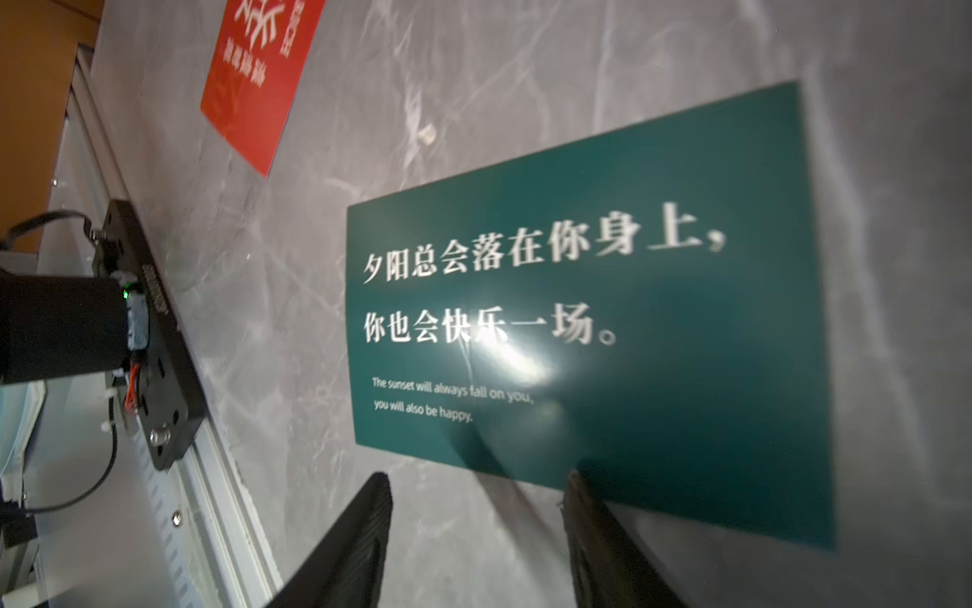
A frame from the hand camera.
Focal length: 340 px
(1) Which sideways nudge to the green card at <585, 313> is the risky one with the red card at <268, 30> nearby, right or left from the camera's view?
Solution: left
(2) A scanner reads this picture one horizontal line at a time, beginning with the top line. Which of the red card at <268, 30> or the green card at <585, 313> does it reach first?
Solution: the red card
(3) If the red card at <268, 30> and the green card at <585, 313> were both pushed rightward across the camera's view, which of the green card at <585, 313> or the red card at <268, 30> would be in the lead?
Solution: the green card
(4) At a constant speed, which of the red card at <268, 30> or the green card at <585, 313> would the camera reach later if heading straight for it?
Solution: the red card
